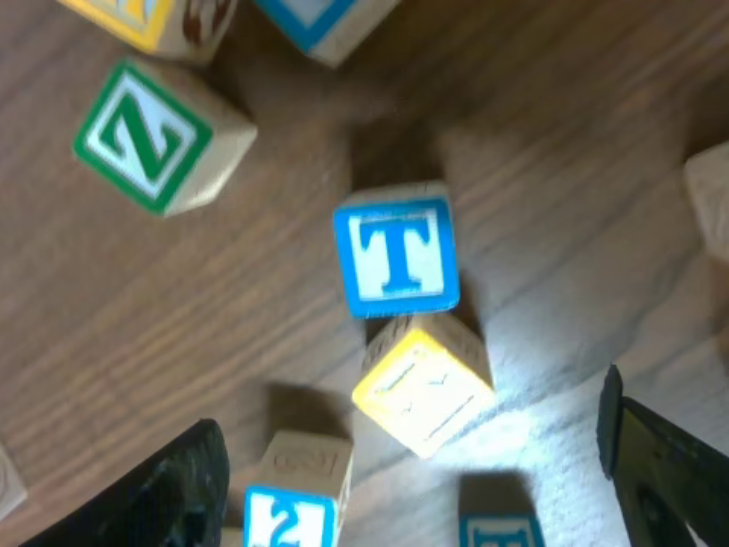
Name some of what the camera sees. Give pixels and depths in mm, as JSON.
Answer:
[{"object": "skewed yellow cube", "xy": [422, 385], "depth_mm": 138}]

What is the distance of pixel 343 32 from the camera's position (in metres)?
0.12

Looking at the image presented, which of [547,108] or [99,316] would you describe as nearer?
[547,108]

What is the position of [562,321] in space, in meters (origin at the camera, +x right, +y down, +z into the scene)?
(0.065, 0.016, 0.157)

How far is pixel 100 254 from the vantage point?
17.6 cm

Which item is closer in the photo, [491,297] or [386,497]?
[491,297]

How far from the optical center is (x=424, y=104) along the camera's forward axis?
0.14 m

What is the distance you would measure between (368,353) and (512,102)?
0.294ft

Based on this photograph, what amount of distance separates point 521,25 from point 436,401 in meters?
0.11

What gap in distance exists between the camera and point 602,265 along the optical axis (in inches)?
5.91

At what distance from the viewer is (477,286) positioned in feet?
0.52

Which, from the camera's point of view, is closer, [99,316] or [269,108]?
[269,108]

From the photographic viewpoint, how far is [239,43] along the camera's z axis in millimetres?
148

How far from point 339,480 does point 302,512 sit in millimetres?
15

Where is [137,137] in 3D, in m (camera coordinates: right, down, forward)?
(-0.058, -0.035, 0.130)

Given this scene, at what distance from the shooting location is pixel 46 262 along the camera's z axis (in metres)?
0.18

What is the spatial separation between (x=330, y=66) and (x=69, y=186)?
0.10 meters

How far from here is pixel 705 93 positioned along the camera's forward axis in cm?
13.2
